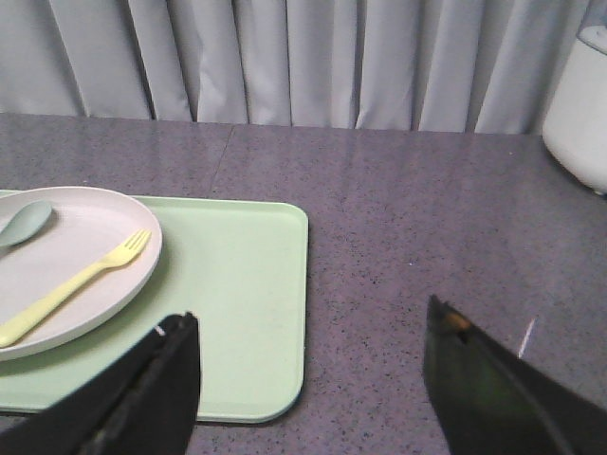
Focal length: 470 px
<question>Taking rightward in the camera view as positive, is the sideways position of the fork seen at column 81, row 277 minus that of the gripper positive or negative?</question>
<answer>Negative</answer>
<question>From the camera's perspective, should a hand pushing the fork seen at column 81, row 277 sideways away from the gripper start on its left or right side?</question>
<answer>Right</answer>
